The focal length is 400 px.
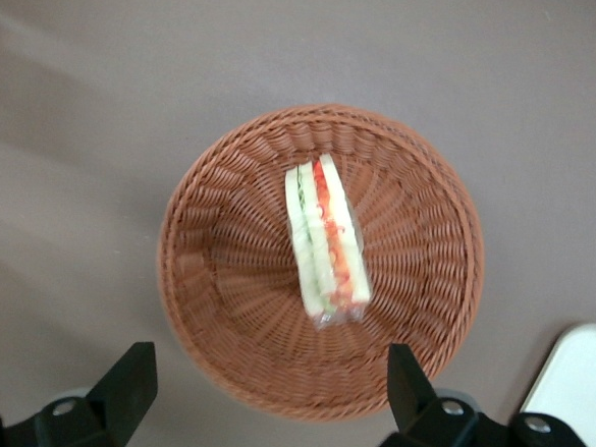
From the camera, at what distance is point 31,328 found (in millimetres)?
426

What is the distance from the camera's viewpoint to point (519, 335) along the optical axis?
1.351 feet

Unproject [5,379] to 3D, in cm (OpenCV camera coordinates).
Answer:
(-31.9, 17.0, 43.5)

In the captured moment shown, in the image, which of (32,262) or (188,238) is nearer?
(188,238)

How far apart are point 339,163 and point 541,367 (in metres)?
0.31

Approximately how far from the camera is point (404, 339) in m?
0.40

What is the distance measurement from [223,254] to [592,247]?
0.38 metres

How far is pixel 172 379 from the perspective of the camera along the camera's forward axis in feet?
1.41

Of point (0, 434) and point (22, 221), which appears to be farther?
point (22, 221)

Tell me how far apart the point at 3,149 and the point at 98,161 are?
0.10 m

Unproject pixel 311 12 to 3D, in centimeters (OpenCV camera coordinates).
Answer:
(1.3, -20.1, 37.4)

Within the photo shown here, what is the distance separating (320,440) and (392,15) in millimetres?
447

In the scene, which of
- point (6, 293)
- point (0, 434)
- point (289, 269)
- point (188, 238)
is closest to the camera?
point (0, 434)

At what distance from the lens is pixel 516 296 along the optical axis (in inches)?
16.00

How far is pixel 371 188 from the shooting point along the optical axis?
0.38 meters

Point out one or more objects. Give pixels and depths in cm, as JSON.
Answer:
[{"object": "round reddish-brown wicker basket", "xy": [230, 278], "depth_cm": 40.1}]

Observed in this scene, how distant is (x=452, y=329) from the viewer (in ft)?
1.16

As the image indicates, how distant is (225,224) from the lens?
39.4cm
